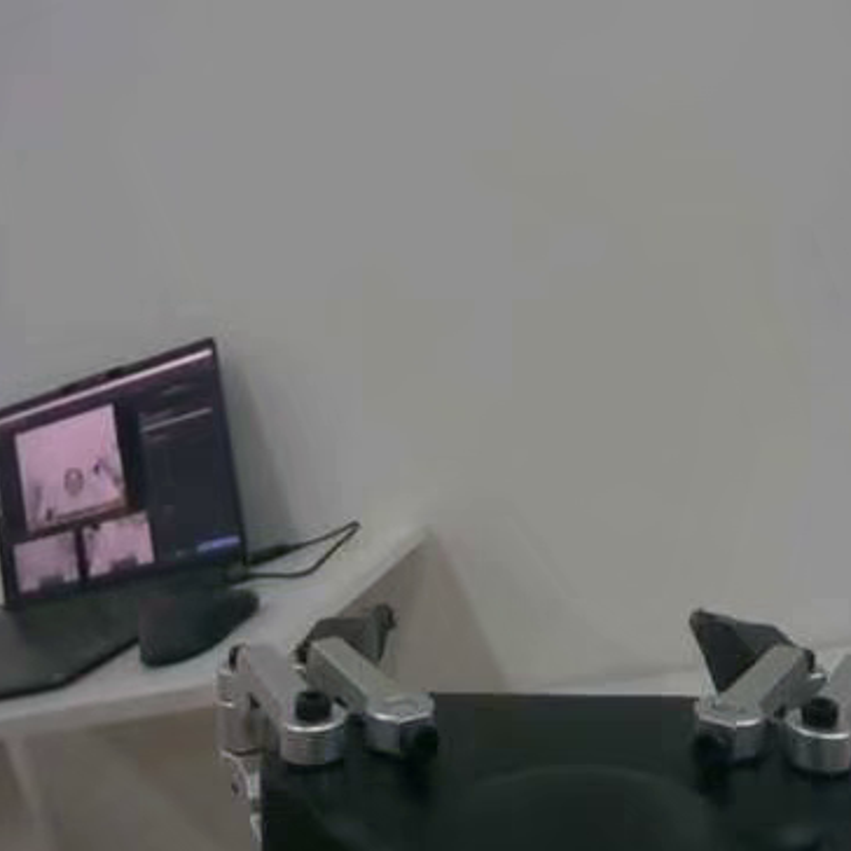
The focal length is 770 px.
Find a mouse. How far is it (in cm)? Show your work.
Position in the image: (188, 620)
Endpoints: (138, 637), (256, 607)
Size in the image = √((256 − 138)² + (637 − 607)²) = 122 px
Real size ≈ 9.1 cm
Distance from the camera = focal length × real size ÷ size in the image = 770 × 9.1 ÷ 122 = 57.4 cm
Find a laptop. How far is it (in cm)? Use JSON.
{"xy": [108, 452], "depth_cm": 89.2}
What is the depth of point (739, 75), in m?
0.680
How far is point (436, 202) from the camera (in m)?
0.775
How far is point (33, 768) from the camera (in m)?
1.056
